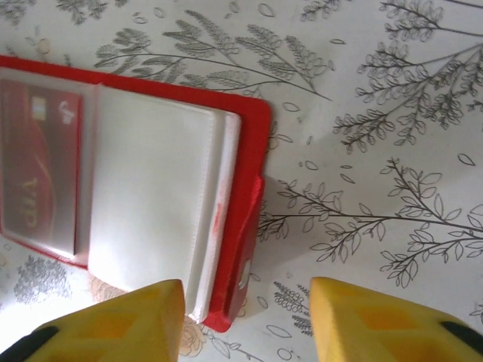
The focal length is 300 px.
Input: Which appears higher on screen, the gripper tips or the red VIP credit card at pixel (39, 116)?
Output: the red VIP credit card at pixel (39, 116)
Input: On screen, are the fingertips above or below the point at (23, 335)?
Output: above
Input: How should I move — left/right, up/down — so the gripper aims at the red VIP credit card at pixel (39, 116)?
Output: left: 10.4 cm, then up: 3.9 cm
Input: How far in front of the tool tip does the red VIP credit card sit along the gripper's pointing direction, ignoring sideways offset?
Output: 7.9 cm
